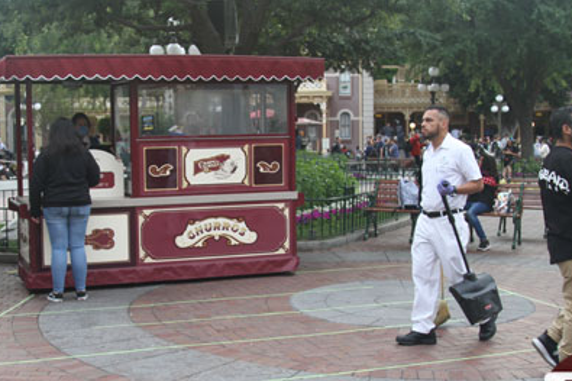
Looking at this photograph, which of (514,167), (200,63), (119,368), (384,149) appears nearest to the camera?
(119,368)

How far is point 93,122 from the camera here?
399 inches

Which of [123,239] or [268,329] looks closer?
[268,329]

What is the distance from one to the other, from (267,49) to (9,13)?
5776 mm

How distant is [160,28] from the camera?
57.2 ft

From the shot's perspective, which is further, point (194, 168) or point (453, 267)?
point (194, 168)

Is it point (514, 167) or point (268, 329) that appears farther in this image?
point (514, 167)

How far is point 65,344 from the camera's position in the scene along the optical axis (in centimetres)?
663

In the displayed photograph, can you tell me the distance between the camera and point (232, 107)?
30.9 ft

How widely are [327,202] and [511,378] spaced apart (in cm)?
684

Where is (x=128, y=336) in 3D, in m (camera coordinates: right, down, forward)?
(-1.34, 1.25, 6.83)

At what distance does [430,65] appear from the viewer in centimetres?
3002

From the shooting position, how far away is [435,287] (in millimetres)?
6438

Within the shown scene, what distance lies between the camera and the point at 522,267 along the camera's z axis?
1036 centimetres

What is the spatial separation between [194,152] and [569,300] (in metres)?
4.83

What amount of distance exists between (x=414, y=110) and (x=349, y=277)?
4539 centimetres

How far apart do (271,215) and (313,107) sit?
44.3 meters

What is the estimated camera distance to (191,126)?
30.3 feet

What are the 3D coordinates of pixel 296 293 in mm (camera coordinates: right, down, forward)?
(106, 1093, 8643)

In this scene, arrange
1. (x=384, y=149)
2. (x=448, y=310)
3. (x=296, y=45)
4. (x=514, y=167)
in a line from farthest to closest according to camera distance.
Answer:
(x=384, y=149) > (x=514, y=167) > (x=296, y=45) > (x=448, y=310)

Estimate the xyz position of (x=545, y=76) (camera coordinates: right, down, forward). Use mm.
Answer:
(9177, -4057, 29503)

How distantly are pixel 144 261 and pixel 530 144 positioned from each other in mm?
24997

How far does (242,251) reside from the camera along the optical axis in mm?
9541
